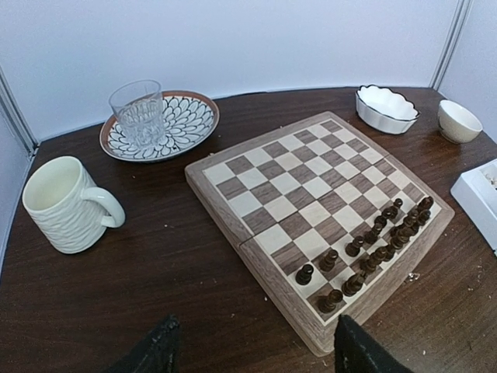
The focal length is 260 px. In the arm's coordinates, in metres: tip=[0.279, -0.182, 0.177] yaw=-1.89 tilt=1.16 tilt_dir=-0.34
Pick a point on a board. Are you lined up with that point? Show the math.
Board: pixel (290, 193)
Going straight down, the gripper lands at: (251, 365)
Offset right in the picture: about 0.046 m
Offset up in the picture: about 0.195 m
Picture right, in the arm's axes = (cos(yaw), sin(yaw)) = (cos(-1.89), sin(-1.89)) = (-0.314, -0.949)
Picture up, in the arm's axes = (-sin(yaw), cos(yaw)) = (0.949, -0.314)
Move = offset right * picture right + offset up * picture up = 0.046 * (-0.314, -0.949) + 0.195 * (0.949, -0.314) = (0.171, -0.105) m
New position = tip + move = (0.279, -0.182) + (0.171, -0.105) = (0.450, -0.287) m
Distance to move = sqrt(0.171^2 + (-0.105)^2) = 0.201 m
Lined up (within 0.02 m)? 0.201 >= 0.02, so no
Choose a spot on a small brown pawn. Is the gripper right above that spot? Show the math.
Small brown pawn: pixel (328, 302)
Going straight down, the gripper lands at: (251, 365)
Offset right in the picture: about 0.069 m
Offset up in the picture: about 0.051 m
Picture right, in the arm's axes = (cos(yaw), sin(yaw)) = (cos(-1.89), sin(-1.89)) = (-0.314, -0.949)
Picture up, in the arm's axes = (-sin(yaw), cos(yaw)) = (0.949, -0.314)
Move = offset right * picture right + offset up * picture up = 0.069 * (-0.314, -0.949) + 0.051 * (0.949, -0.314) = (0.027, -0.081) m
New position = tip + move = (0.279, -0.182) + (0.027, -0.081) = (0.306, -0.263) m
Distance to move = sqrt(0.027^2 + (-0.081)^2) = 0.085 m
Lined up (within 0.02 m)? 0.085 >= 0.02, so no
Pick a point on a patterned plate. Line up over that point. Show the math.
Patterned plate: pixel (190, 114)
Going straight down, the gripper lands at: (251, 365)
Offset right in the picture: about -0.119 m
Offset up in the picture: about 0.391 m
Picture right, in the arm's axes = (cos(yaw), sin(yaw)) = (cos(-1.89), sin(-1.89)) = (-0.314, -0.949)
Picture up, in the arm's axes = (-sin(yaw), cos(yaw)) = (0.949, -0.314)
Move = offset right * picture right + offset up * picture up = -0.119 * (-0.314, -0.949) + 0.391 * (0.949, -0.314) = (0.408, -0.010) m
New position = tip + move = (0.279, -0.182) + (0.408, -0.010) = (0.687, -0.192) m
Distance to move = sqrt(0.408^2 + (-0.010)^2) = 0.408 m
Lined up before moving (within 0.02 m)? 0.408 >= 0.02, so no
